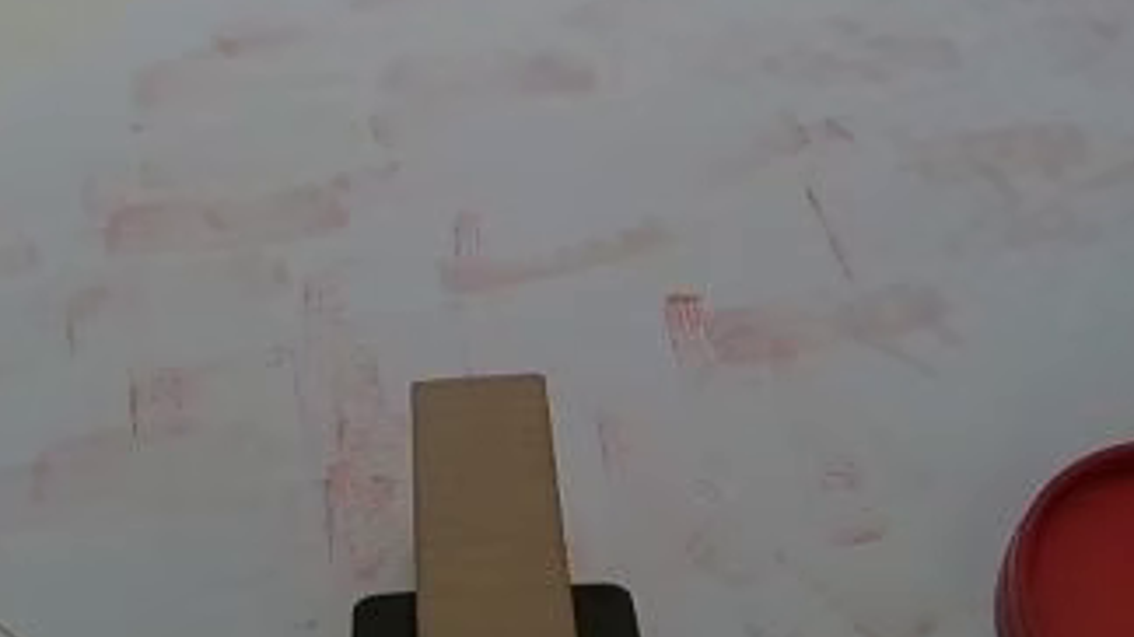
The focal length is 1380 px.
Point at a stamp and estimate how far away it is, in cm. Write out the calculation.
Pixel: (491, 544)
Endpoints: (418, 593), (572, 587)
Size in pixels = sqrt((572 - 418)**2 + (593 - 587)**2) = 154 px
Real size ~ 1.8 cm
Depth = focal length * real size / size in pixels = 1380 * 1.8 / 154 = 16.1 cm
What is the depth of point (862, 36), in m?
0.296
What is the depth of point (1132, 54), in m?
0.294
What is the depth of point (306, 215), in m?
0.253
